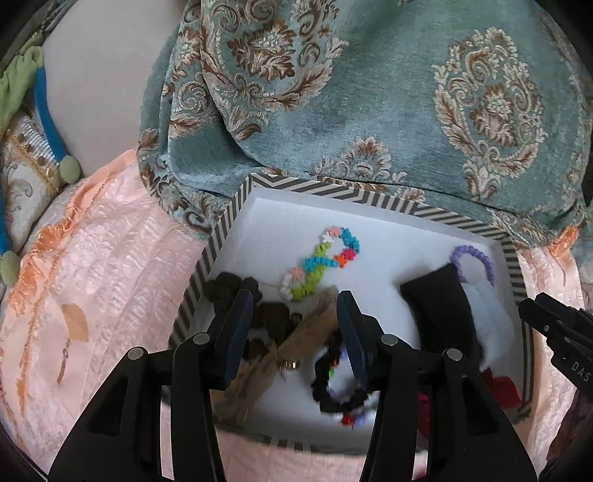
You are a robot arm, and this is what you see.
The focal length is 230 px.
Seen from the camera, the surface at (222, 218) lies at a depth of 0.196 metres.
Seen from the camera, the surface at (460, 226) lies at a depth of 0.214 metres.
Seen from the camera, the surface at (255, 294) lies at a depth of 0.175 metres.
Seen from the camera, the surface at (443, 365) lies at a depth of 0.060 metres.
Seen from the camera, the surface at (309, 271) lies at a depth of 0.199 metres.
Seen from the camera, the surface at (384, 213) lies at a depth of 0.232 metres.
